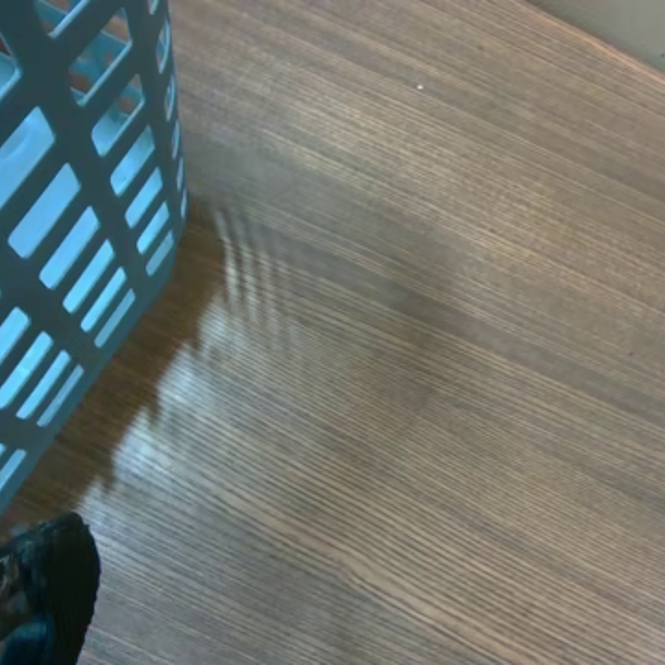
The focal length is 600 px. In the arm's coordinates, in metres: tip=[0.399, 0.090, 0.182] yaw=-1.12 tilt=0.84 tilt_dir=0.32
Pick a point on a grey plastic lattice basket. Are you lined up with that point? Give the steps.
Grey plastic lattice basket: pixel (4, 194)
Going straight down, the gripper lands at: (343, 558)
Offset right in the image ≈ -0.095 m
Offset up in the image ≈ 0.079 m
Image right, in the arm's axes = (cos(yaw), sin(yaw)) = (cos(-1.12), sin(-1.12)) = (0.436, -0.900)
Image up, in the arm's axes = (-sin(yaw), cos(yaw)) = (0.900, 0.436)
Move = offset right · image right + offset up · image up = -0.095 · (0.436, -0.900) + 0.079 · (0.900, 0.436) = (0.030, 0.120) m
Goal = tip + move = (0.399, 0.090) + (0.030, 0.120) = (0.429, 0.210) m
Distance to move = √(0.030² + 0.120²) = 0.124 m
Lined up (within 0.02 m)? 0.124 ≥ 0.02, so no
